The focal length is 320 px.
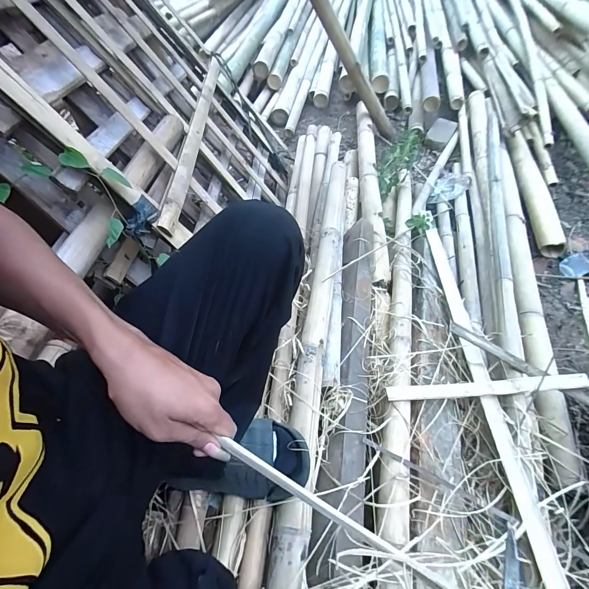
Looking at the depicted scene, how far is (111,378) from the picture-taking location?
26.5 cm

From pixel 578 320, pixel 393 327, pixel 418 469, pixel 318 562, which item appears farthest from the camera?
pixel 578 320

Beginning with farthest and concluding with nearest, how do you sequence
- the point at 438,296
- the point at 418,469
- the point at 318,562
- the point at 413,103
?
1. the point at 413,103
2. the point at 438,296
3. the point at 418,469
4. the point at 318,562

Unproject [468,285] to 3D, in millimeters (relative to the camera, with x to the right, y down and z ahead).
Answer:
(501, -27, 928)

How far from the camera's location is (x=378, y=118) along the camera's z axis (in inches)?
56.74

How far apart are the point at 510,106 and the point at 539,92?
323mm

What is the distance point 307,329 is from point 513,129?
1.281 metres

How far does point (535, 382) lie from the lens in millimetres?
669

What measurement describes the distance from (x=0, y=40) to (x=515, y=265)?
4.371ft

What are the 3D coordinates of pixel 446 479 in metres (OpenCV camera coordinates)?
(0.263, 0.321, 0.565)

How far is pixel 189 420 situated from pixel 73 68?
0.676 meters

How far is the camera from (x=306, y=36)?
1793 millimetres

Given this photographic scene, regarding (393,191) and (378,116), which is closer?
(393,191)

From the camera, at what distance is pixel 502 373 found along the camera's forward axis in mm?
718

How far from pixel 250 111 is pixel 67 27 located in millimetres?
614

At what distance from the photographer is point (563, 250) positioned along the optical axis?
3.502 ft

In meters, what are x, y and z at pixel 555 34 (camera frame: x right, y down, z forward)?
(1.392, -1.391, 1.687)

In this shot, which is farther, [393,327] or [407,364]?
[393,327]

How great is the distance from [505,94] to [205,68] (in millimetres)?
1289

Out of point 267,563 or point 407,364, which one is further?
point 407,364

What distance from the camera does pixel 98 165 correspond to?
518 mm

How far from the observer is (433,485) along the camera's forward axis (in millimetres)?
545

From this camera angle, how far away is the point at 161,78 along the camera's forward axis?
0.860 meters
